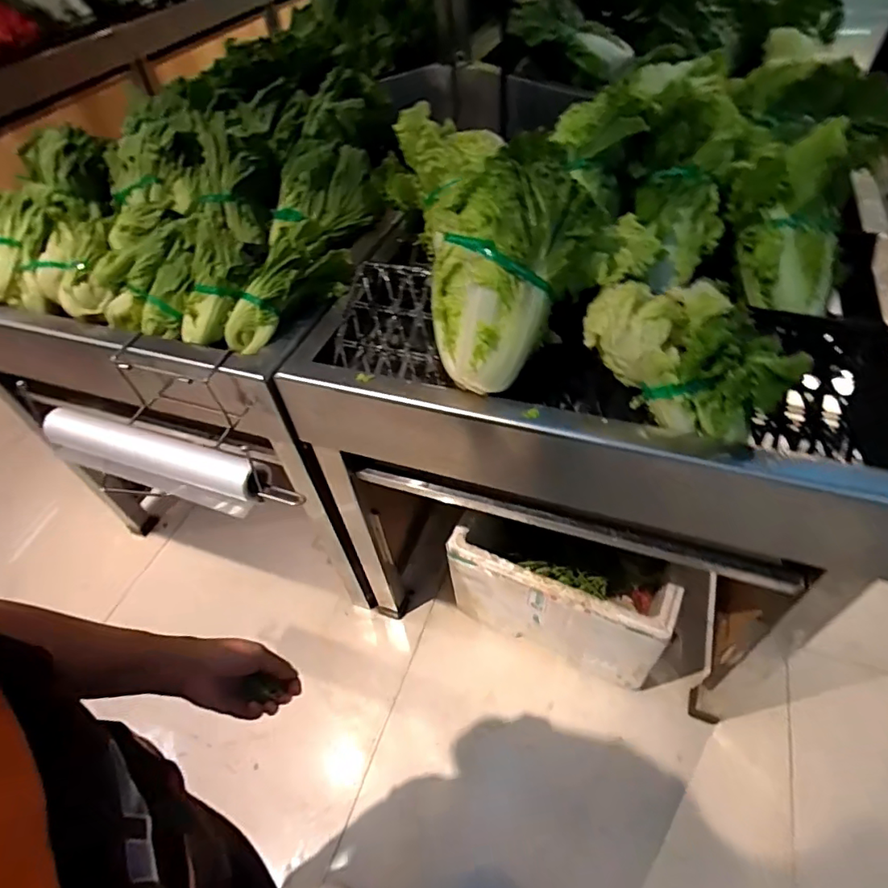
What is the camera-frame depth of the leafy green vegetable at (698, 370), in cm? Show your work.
Edge pixels: (603, 288), (764, 412)
Actual size parallel to the image plane ≈ 23.0 cm
Size in pixels = √((764 - 603)² + (412 - 288)²) = 203 px
Focal length ≈ 540 px
Depth = focal length × actual size / size in pixels = 540 × 23.0 / 203 = 61.2 cm
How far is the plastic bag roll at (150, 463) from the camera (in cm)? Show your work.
Edge pixels: (41, 426), (258, 498)
Actual size parallel to the image plane ≈ 32.9 cm
Size in pixels = √((258 - 41)² + (498 - 426)²) = 229 px
Depth = focal length × actual size / size in pixels = 540 × 32.9 / 229 = 77.6 cm
